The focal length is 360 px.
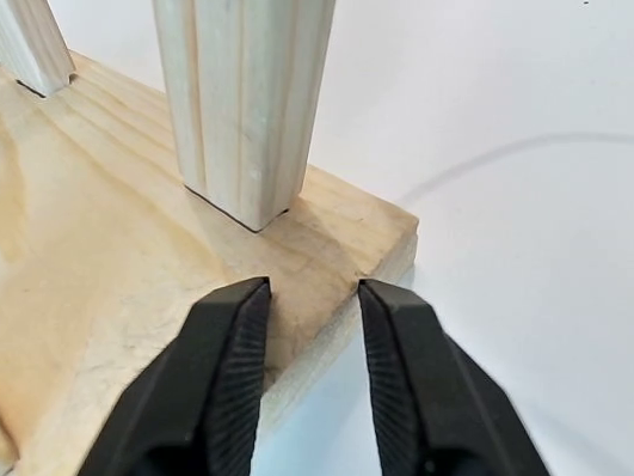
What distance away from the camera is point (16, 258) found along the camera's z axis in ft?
0.394

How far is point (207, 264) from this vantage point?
0.365 ft

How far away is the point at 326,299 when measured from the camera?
10.0 cm

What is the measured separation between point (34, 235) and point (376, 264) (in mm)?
119

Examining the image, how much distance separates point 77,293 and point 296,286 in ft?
0.222

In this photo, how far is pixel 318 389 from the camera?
12.2 cm

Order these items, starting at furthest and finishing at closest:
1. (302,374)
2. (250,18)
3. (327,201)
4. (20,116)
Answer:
(20,116)
(327,201)
(302,374)
(250,18)

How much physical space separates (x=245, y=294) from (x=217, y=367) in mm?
21

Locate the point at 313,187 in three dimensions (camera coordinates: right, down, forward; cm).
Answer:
(-0.1, -1.8, 12.9)

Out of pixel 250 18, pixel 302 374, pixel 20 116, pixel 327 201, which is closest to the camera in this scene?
pixel 250 18

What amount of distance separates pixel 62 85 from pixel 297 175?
0.152m

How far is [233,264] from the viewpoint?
0.110 meters

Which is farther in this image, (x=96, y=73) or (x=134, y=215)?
(x=96, y=73)

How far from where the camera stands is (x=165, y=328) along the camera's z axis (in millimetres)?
100

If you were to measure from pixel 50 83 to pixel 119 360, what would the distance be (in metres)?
0.159

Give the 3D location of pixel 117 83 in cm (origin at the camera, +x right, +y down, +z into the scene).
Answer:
(-9.9, -7.6, 18.4)

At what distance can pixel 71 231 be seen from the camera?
125mm

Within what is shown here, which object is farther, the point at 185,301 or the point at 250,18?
the point at 185,301

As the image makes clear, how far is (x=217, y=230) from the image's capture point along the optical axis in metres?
0.119

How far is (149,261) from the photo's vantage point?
0.114 metres

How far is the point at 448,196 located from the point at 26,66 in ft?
0.681

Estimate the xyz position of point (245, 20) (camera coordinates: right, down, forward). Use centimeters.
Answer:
(-1.5, -4.6, 8.1)

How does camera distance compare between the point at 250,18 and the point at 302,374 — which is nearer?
the point at 250,18
